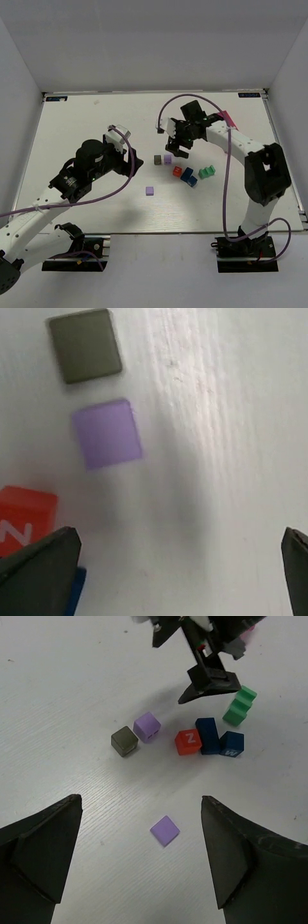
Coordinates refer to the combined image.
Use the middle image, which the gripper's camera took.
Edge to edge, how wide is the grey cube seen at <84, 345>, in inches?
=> 1.1 inches
